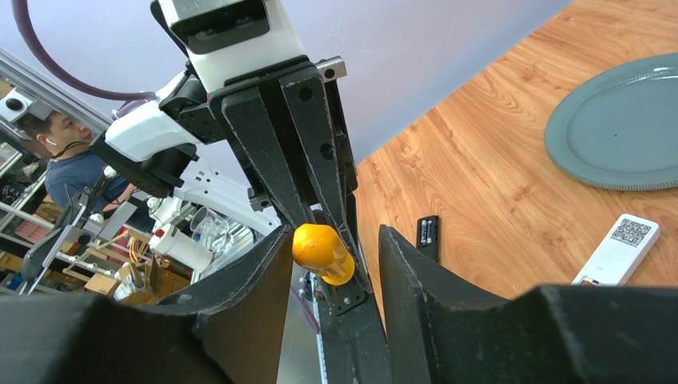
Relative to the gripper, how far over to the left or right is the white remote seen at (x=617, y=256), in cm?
Right 32 cm.

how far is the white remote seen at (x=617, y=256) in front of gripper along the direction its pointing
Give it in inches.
4 in.

